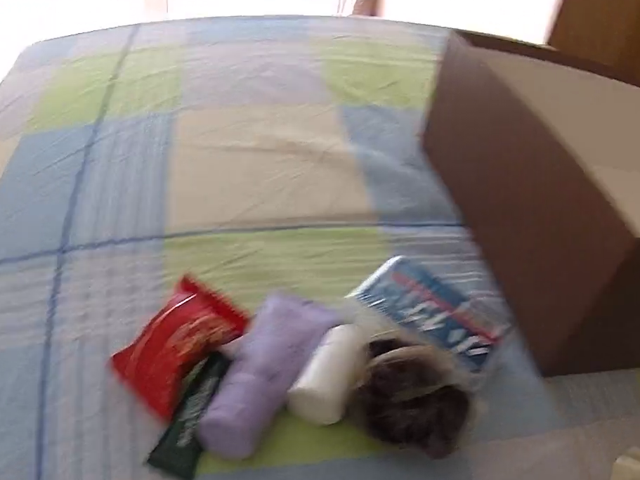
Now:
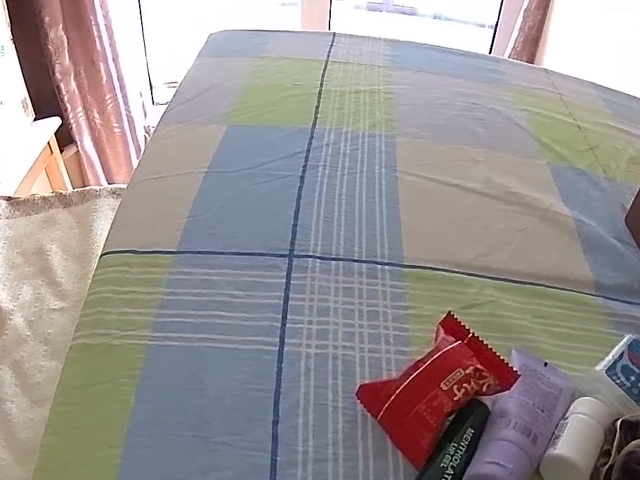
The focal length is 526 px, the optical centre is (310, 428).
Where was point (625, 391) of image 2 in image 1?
[385, 312]
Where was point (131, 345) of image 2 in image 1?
out of view
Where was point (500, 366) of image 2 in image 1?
[231, 312]
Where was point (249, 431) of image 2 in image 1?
[21, 418]
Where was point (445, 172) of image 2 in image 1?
[222, 137]
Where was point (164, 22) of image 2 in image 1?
[12, 34]
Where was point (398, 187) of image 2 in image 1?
[172, 162]
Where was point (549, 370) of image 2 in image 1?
[309, 308]
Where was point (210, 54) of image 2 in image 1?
[18, 69]
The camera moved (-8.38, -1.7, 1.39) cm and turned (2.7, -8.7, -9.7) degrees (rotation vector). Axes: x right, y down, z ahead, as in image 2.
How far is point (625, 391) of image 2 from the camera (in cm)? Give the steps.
Same point in image 1: (385, 312)
Lens distortion: too large to triangulate
Depth by eye ≈ 24.8 cm
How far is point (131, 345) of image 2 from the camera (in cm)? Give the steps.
Same point in image 1: out of view, so can't triangulate
Depth by eye ≈ 28.2 cm
